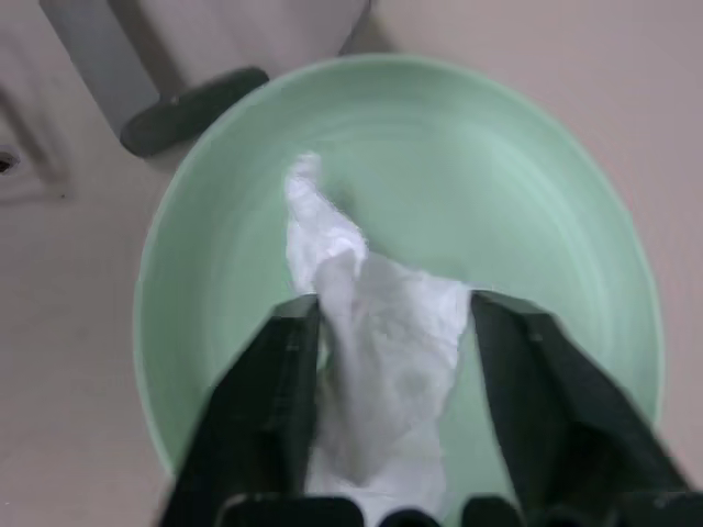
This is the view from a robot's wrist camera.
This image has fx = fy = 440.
> From the camera, how far is point 253,47?
6.6in
> What's the distance from my viewpoint to point 603,127?
8.6in
> What's the straight distance from point 253,47 over to point 452,152?
3.6in
> Please report the distance between the lens and point 334,446.
3.9in
> Say whether point 82,56 sits closer to the lens than point 378,94 does.
yes
> Is point 452,152 farther from the camera than point 119,155, or is it the other way around?
point 452,152
> Let me check the distance from point 334,446 to point 603,127.
8.4in
